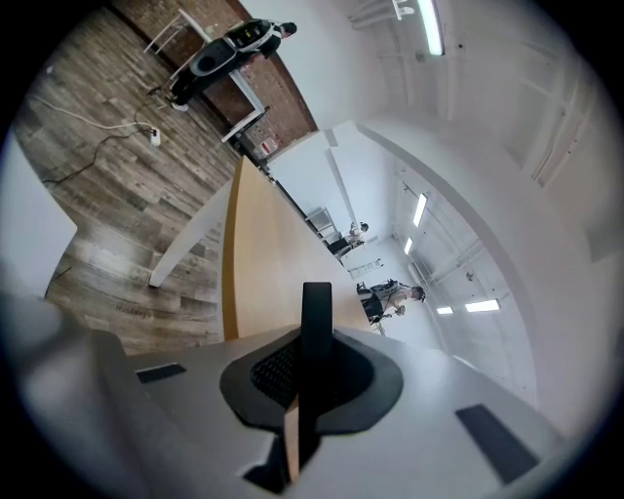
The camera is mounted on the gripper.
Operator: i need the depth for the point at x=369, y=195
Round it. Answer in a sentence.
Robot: The camera is 15 feet from the point at x=369, y=195.
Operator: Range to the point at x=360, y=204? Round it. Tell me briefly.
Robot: About 16 feet.
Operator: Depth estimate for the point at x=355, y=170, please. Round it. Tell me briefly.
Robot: Maybe 12 feet.
